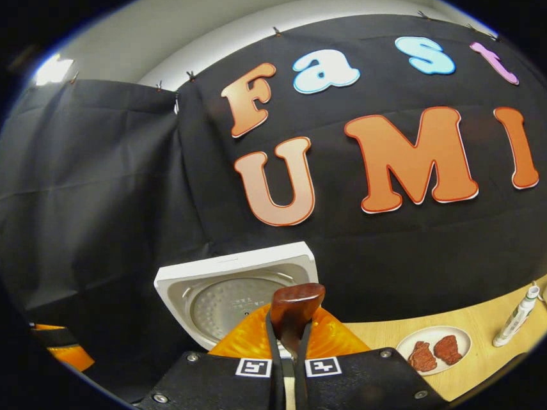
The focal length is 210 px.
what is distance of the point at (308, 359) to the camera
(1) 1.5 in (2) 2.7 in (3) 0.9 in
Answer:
(2)
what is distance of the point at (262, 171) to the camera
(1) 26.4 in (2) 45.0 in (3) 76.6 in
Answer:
(1)
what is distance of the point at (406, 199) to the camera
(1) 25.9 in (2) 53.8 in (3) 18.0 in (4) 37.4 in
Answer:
(3)
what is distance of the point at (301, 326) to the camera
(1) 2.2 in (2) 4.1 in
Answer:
(2)
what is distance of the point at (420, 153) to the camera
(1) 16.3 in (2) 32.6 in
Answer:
(1)
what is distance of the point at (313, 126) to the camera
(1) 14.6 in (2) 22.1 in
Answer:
(2)
